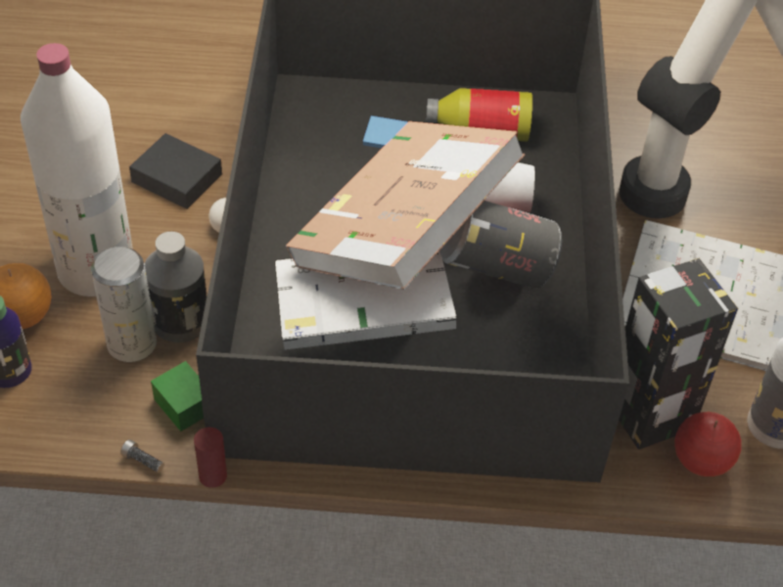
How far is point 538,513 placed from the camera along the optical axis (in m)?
1.32

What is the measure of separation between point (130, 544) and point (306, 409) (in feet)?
2.95

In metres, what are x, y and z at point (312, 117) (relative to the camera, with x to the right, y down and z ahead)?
(-0.100, -0.223, 1.684)

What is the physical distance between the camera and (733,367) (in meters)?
1.45

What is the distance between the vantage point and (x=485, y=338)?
146.2 centimetres

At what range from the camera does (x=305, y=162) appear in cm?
163.0

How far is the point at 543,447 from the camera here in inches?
51.43

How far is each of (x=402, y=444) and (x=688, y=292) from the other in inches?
12.43

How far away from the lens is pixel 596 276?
4.724 ft

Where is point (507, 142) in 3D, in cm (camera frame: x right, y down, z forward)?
(11.9, -15.5, 135.8)

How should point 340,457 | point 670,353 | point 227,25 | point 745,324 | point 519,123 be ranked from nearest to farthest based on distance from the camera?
point 670,353, point 340,457, point 745,324, point 519,123, point 227,25

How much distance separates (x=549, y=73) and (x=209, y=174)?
46.1cm

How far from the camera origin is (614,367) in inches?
50.51

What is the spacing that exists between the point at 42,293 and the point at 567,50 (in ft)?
2.36

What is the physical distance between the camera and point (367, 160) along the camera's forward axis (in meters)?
1.64

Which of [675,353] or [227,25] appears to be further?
[227,25]

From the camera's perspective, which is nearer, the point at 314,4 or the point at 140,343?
the point at 140,343
